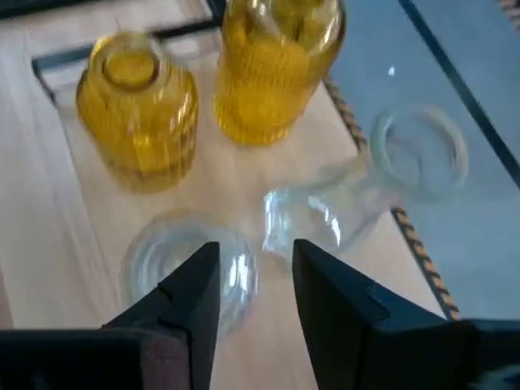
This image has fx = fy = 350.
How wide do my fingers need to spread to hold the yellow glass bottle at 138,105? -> The real width of the yellow glass bottle at 138,105 is roughly 2 inches.
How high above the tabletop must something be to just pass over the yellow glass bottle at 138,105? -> Measured up from the tabletop, the highest point of the yellow glass bottle at 138,105 is at 9 inches.
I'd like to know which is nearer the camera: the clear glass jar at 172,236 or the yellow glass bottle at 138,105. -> The nearer to the camera, of the clear glass jar at 172,236 and the yellow glass bottle at 138,105, is the yellow glass bottle.
